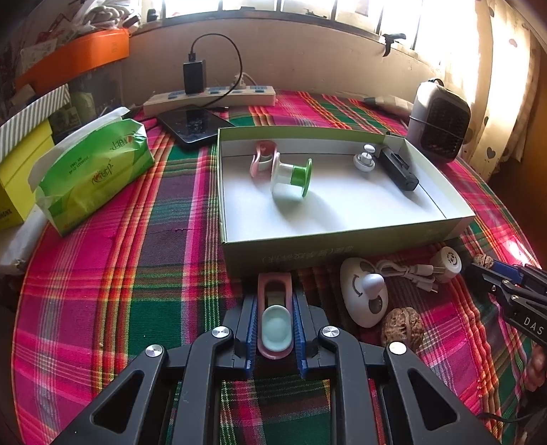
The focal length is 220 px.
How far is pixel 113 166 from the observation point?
0.16m

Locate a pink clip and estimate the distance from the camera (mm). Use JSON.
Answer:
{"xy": [262, 157], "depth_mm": 206}

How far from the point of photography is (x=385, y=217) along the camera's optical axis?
0.18 meters

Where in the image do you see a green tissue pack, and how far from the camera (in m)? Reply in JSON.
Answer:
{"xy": [93, 173], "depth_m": 0.152}

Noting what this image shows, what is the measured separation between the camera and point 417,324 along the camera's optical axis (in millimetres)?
96

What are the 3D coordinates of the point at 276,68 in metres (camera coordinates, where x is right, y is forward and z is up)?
(0.007, 0.451, 0.388)

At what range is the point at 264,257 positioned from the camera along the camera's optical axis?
12.2 cm

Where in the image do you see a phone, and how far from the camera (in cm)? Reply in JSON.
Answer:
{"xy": [193, 126], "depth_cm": 26.6}

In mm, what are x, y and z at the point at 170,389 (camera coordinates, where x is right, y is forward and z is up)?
(-36, 54, -57)

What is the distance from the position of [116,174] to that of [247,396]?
210 millimetres

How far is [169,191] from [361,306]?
183 millimetres

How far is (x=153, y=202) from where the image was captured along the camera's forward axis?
0.18m

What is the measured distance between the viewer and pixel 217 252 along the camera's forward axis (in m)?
0.15

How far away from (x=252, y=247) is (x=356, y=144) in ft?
0.67

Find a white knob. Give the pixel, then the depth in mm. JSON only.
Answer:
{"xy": [365, 159], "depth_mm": 219}

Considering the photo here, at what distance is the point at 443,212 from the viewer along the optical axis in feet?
0.65

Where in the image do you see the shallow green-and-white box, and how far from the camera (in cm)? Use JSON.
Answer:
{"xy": [345, 237], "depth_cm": 12.3}

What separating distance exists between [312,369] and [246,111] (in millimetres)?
364

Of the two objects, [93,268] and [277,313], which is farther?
[93,268]

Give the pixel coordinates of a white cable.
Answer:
(409,273)

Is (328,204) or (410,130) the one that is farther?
(410,130)

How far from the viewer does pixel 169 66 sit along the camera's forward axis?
1.268 feet

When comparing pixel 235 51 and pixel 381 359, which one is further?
pixel 235 51
